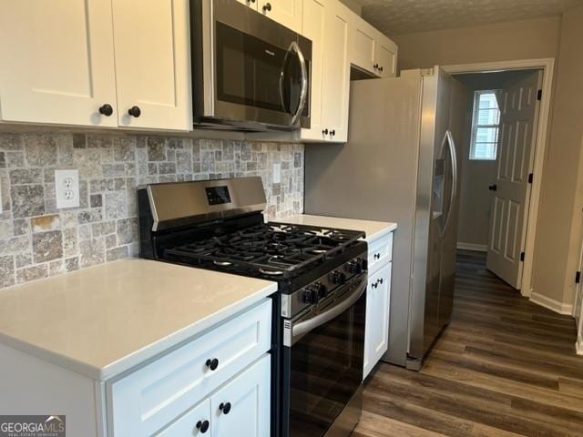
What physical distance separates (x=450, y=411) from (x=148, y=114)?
1.99 metres

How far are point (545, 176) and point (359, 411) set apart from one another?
2.76m

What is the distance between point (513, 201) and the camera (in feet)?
13.6

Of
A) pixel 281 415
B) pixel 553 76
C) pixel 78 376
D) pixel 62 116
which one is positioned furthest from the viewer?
pixel 553 76

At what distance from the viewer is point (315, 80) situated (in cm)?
212

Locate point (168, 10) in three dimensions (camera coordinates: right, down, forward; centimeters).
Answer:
(-37, -64, 131)

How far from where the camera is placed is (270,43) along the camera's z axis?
1676 mm

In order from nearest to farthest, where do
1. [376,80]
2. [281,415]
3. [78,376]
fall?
[78,376], [281,415], [376,80]

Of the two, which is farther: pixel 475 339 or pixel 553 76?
pixel 553 76

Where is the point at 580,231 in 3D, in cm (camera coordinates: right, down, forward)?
(230, 11, 340)

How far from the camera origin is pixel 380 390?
2.35m

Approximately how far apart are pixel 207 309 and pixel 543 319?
3246mm

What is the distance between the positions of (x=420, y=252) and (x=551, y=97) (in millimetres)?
2186

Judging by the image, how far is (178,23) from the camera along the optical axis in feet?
4.41

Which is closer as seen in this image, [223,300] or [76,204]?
[223,300]

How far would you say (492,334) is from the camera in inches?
122

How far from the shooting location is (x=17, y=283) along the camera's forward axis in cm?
127

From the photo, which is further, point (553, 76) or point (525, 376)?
point (553, 76)

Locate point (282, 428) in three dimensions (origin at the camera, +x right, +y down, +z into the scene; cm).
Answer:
(-3, 68, 139)

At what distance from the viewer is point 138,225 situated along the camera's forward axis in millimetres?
1638

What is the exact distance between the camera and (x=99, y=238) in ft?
4.94

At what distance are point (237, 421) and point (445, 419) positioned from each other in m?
1.33

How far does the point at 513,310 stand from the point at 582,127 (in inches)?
61.1
